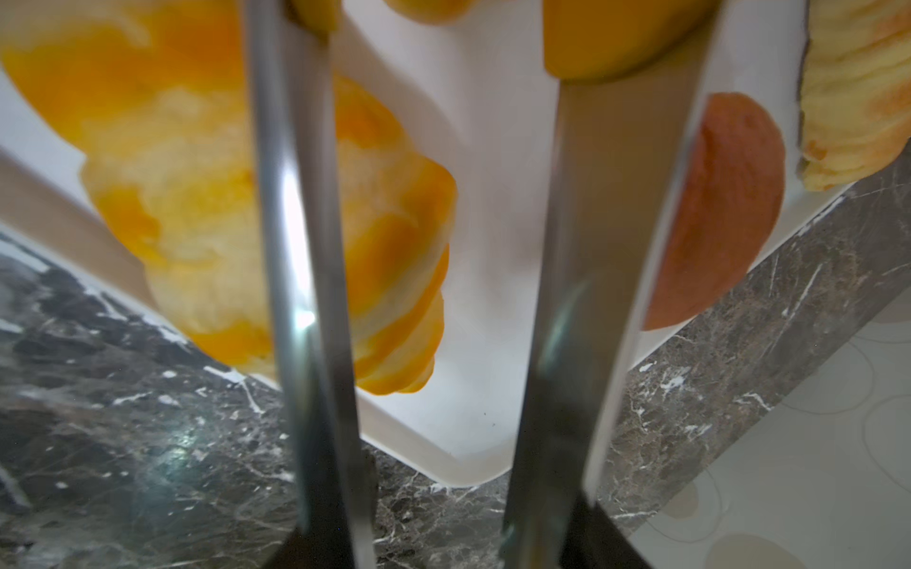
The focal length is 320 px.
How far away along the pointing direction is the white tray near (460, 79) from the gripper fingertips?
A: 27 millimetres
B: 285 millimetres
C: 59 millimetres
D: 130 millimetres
C
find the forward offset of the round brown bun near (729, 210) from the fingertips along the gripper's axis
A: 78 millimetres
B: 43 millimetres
B
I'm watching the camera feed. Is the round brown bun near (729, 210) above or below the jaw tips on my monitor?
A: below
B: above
B
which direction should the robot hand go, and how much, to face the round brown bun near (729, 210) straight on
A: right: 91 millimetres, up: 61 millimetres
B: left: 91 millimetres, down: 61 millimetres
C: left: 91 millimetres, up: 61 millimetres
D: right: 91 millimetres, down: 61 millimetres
A
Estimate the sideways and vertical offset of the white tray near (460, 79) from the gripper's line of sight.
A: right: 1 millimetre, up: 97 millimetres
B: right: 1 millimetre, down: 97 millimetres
A
